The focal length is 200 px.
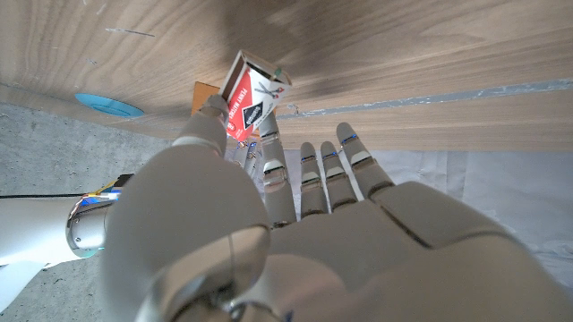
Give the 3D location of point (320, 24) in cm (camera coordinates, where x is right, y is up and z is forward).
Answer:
(2.4, 8.2, 12.5)

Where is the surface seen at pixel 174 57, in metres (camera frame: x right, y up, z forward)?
(-0.099, 0.092, 0.184)

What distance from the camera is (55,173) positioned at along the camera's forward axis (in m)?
0.534

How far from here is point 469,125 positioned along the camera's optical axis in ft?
0.829

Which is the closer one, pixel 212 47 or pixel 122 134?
pixel 212 47

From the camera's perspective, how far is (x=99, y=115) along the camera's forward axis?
1.533 feet

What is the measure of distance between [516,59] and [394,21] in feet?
0.305

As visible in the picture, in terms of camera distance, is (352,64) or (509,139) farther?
(509,139)

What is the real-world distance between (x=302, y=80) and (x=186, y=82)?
0.454 ft

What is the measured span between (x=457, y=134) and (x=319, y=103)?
8.59 inches

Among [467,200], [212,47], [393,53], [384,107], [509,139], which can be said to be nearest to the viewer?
[393,53]

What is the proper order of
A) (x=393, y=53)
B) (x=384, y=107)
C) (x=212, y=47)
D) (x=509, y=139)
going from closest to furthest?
(x=393, y=53) → (x=212, y=47) → (x=384, y=107) → (x=509, y=139)

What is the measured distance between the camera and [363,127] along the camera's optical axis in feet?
1.026

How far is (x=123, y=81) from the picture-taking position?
0.256 meters

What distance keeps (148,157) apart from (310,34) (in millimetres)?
766

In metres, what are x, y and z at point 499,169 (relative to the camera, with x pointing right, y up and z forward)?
(0.378, -0.005, 0.346)

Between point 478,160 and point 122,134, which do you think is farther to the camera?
point 122,134

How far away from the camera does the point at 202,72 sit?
20.6cm

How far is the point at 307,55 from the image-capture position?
0.514ft

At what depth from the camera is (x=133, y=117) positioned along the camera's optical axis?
1.447ft

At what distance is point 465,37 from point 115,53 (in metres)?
0.278

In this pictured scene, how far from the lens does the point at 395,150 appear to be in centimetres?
43.9

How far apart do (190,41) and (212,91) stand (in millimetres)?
77
